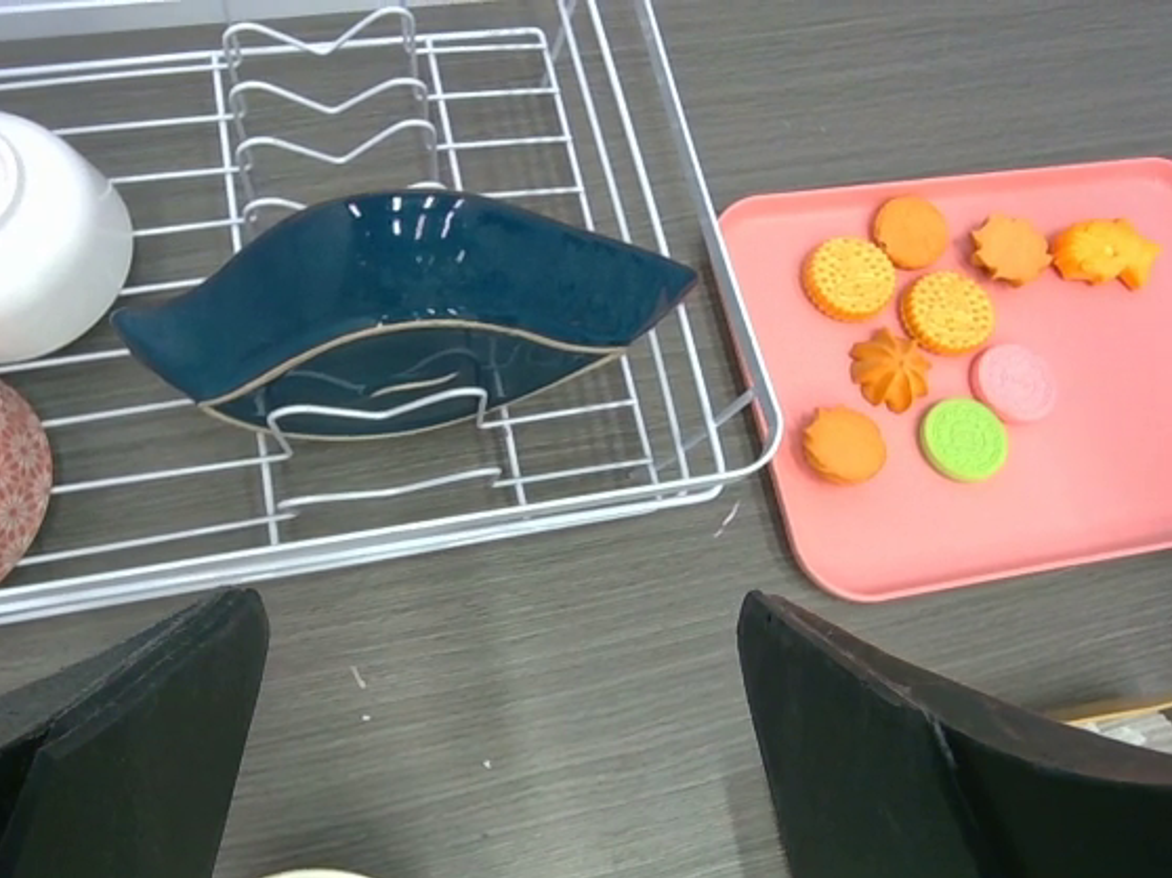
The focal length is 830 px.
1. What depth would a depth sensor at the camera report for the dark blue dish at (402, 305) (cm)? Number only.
26.2
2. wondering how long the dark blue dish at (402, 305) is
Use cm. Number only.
16.6
